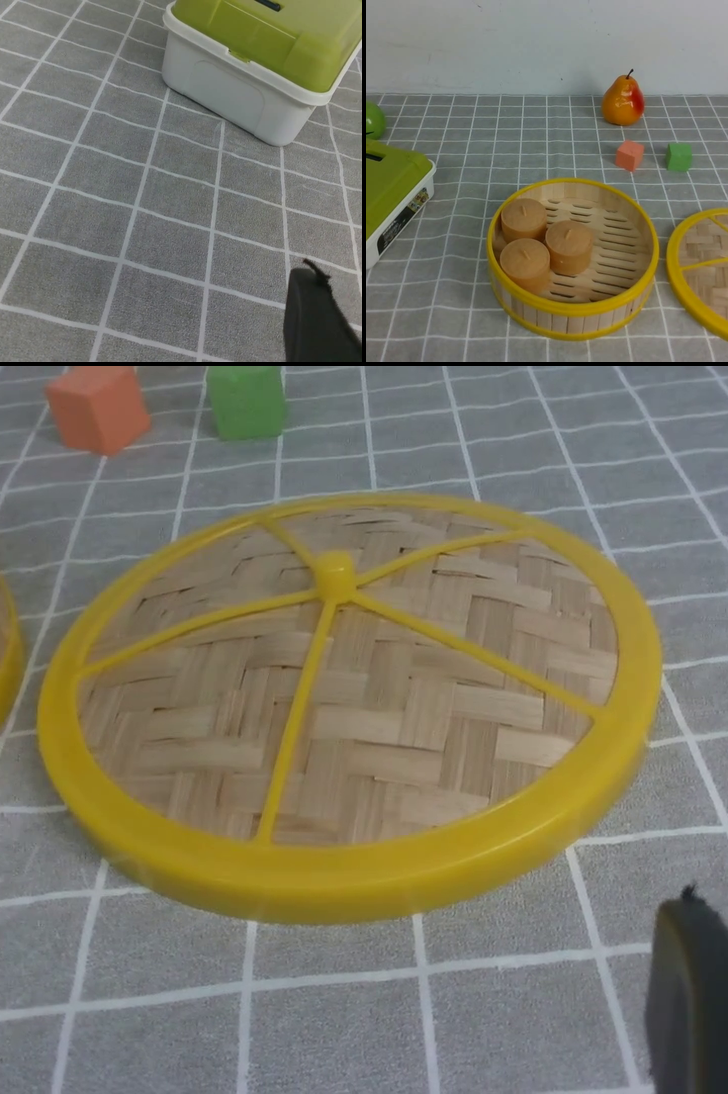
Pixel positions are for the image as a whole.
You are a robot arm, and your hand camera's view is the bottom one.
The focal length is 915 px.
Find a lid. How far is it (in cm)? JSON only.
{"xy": [340, 701], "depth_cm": 29.7}
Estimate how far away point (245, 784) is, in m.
0.282
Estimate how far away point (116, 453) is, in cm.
51.3
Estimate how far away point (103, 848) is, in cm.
28.9
